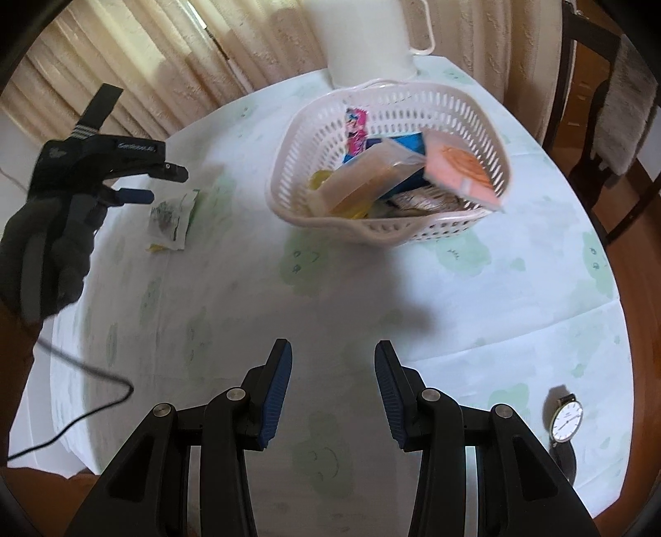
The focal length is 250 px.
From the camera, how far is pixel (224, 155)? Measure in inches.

Close to 13.3 in.

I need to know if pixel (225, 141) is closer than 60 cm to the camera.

Yes

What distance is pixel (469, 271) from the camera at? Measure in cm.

17.0 cm or so.

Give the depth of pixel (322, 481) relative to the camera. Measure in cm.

Around 14.3 cm.

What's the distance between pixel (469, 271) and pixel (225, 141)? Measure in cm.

~40.8 cm

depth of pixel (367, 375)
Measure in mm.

Maybe 167 mm.

